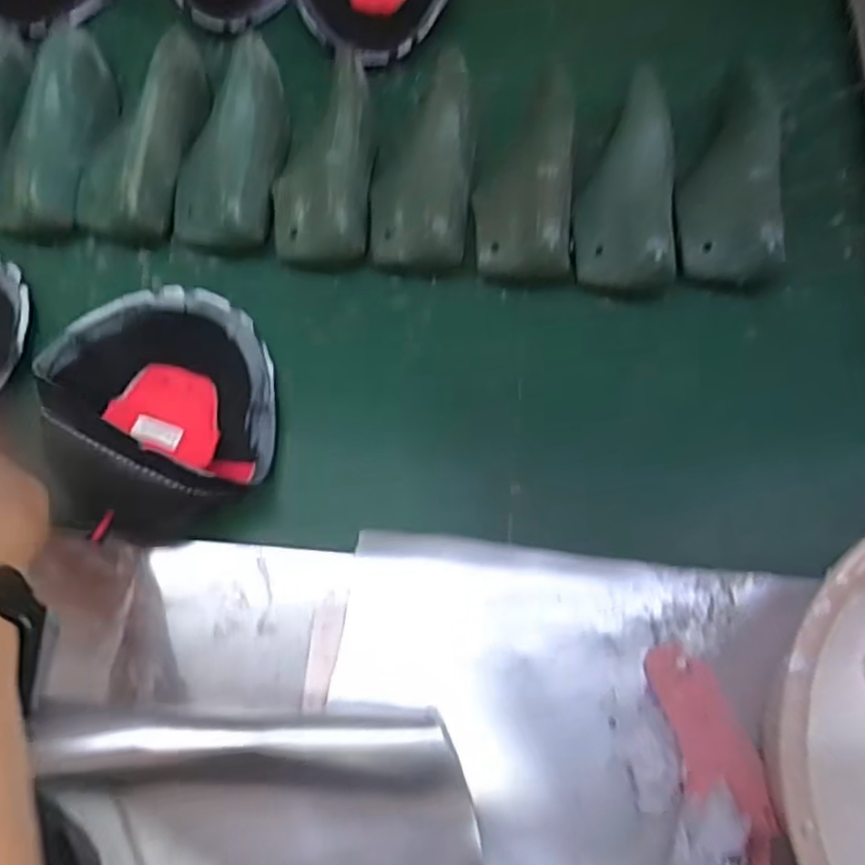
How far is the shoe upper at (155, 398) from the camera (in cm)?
54.6
